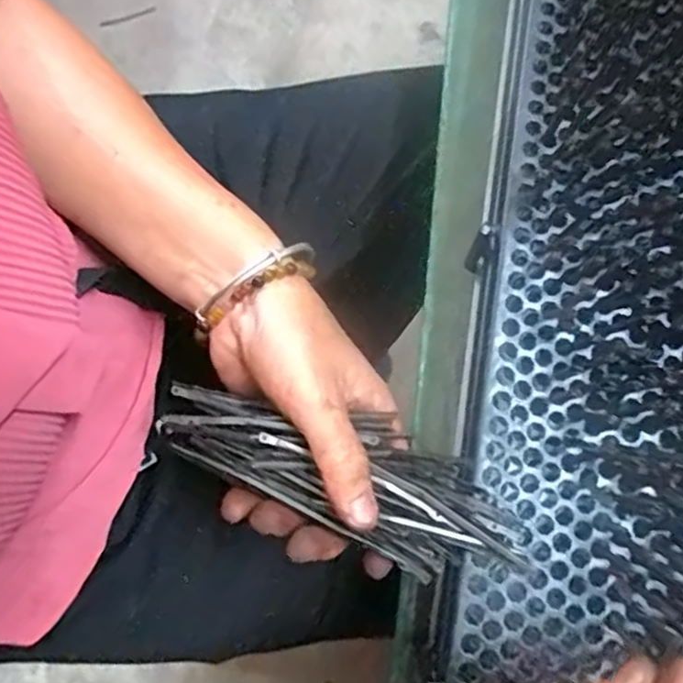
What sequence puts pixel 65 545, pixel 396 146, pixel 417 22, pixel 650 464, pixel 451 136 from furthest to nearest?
1. pixel 417 22
2. pixel 396 146
3. pixel 451 136
4. pixel 65 545
5. pixel 650 464

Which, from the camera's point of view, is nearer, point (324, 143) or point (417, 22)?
point (324, 143)

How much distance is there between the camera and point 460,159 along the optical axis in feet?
1.370

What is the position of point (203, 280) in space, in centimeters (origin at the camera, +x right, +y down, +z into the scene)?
(-6.4, -2.9, 31.3)

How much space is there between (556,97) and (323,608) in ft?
1.140

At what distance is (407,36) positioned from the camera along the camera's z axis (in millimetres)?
1134

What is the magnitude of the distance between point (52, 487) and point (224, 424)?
118 millimetres

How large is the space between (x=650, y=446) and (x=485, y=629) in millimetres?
111

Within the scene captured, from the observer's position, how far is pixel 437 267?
0.407m

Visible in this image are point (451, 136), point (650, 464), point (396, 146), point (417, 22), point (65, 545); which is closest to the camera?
point (650, 464)

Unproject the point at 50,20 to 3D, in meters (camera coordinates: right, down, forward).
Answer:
(-0.146, -0.163, 0.337)

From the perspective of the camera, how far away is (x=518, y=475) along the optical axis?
30.0cm

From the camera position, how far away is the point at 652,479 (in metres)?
0.296

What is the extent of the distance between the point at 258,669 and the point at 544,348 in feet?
2.691

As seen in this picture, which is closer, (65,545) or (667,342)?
(667,342)

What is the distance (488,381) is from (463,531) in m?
0.069

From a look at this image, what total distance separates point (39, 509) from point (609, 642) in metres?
0.281

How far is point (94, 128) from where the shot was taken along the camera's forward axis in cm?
32.4

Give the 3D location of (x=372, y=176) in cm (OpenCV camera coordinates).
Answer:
(2.5, -12.8, 50.5)

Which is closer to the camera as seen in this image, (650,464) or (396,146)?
(650,464)

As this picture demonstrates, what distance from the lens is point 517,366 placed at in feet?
1.017

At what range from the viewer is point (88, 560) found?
37.2 centimetres

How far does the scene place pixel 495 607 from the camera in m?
0.292
